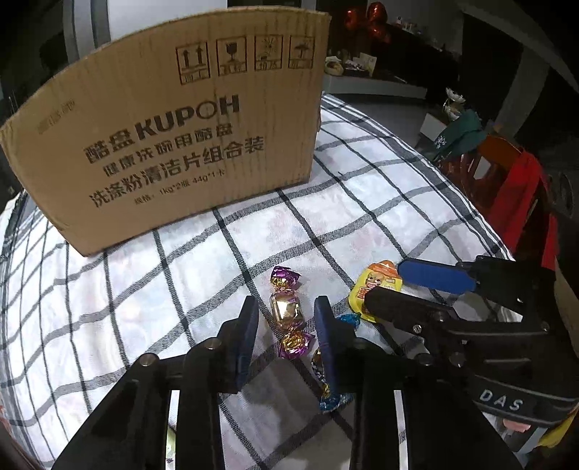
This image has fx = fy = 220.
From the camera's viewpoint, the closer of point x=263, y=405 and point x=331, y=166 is point x=263, y=405.
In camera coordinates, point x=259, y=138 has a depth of 14 cm.
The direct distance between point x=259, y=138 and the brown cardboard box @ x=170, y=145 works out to 6 cm.
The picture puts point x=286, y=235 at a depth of 17 cm.
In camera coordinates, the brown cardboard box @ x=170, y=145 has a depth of 11 cm.
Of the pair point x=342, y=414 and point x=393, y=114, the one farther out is point x=393, y=114.
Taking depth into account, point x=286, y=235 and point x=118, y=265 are 15 cm apart.
